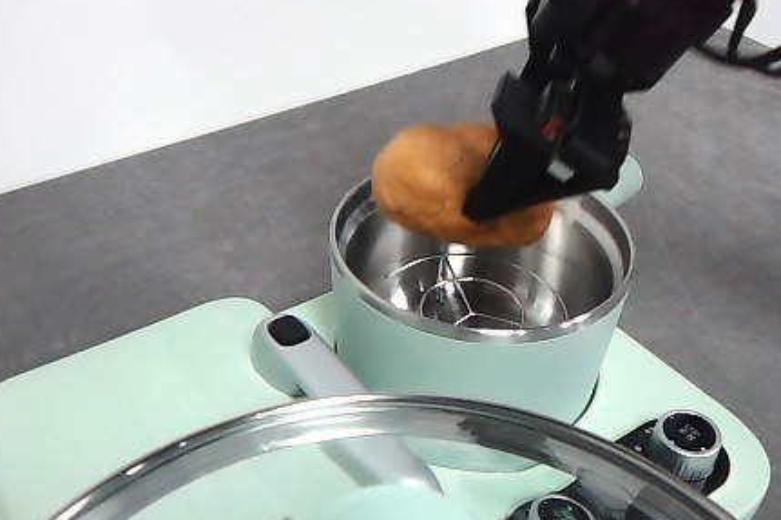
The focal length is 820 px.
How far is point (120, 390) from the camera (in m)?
0.417
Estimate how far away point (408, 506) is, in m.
0.103
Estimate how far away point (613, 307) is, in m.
0.392
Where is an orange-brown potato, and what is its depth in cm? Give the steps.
Position in the image: (424, 171)
Edge pixels: (462, 124), (462, 241)
Size in pixels = 241 - 124 = 117 px
Physical size ≈ 5.7 cm
Depth = focal length × physical size / size in pixels = 820 × 5.7 / 117 = 39.9 cm
